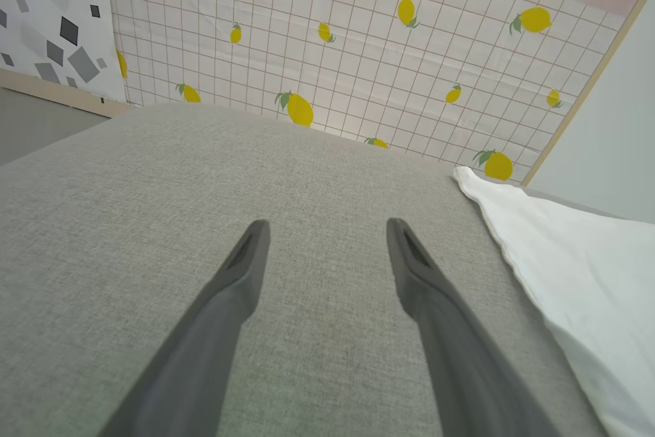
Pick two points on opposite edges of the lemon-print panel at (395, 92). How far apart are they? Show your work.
True size ≈ 127.5 cm
Opposite edges: (126, 92), (581, 92)
Size in the image = 581 - 126 = 455 px
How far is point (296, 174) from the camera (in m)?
0.254
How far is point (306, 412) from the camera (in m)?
0.116
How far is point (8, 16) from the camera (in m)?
0.854
